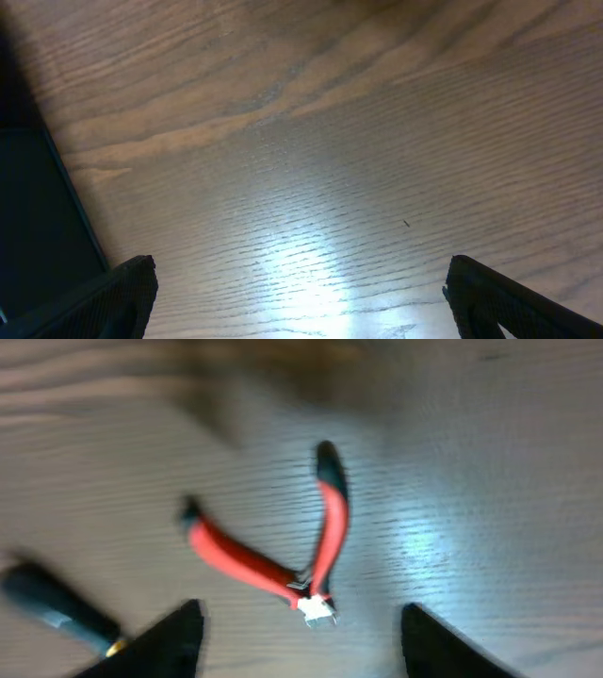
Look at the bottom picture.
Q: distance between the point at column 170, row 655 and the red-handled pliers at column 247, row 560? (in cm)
About 8.8cm, straight-line.
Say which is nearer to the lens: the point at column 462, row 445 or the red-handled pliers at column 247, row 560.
The point at column 462, row 445 is in front.
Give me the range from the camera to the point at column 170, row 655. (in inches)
Looks like 3.0in.
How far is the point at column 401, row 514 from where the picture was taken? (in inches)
The depth is 5.9in.
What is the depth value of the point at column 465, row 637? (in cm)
About 19.0cm.
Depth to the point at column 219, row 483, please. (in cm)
I'd say 14.8cm.
